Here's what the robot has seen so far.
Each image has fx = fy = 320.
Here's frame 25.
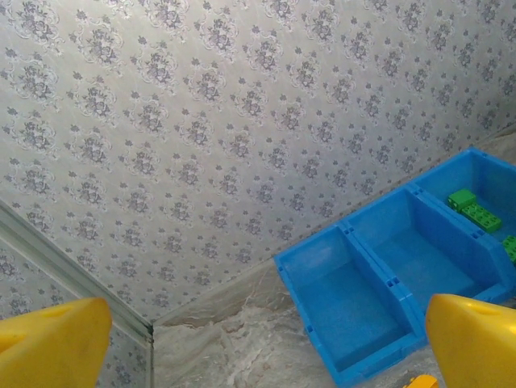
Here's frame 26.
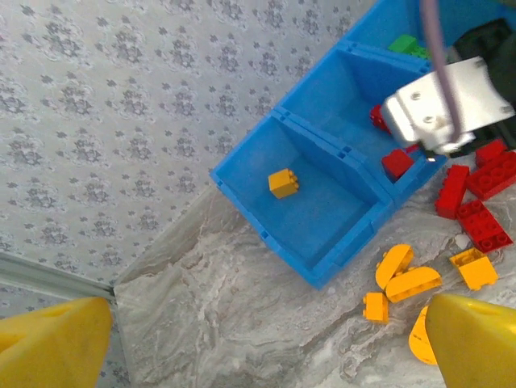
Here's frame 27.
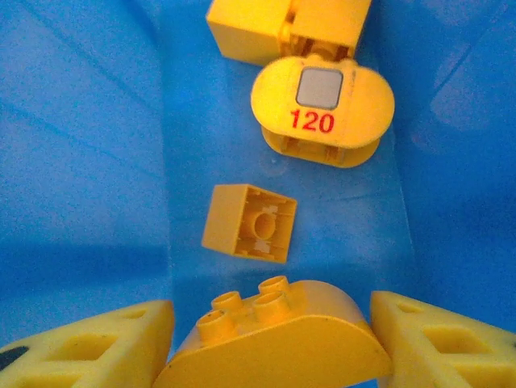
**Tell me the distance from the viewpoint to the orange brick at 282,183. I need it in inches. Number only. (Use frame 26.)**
21.2

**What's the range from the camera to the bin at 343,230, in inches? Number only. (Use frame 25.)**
23.7

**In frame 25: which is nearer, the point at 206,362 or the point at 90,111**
point at 90,111

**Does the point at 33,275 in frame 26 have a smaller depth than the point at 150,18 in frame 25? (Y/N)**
N.

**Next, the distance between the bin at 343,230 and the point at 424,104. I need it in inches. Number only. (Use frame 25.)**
14.2

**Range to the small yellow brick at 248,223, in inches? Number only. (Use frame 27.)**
5.7

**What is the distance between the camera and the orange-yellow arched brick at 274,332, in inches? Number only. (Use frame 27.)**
2.9

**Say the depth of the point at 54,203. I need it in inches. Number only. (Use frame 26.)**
22.1

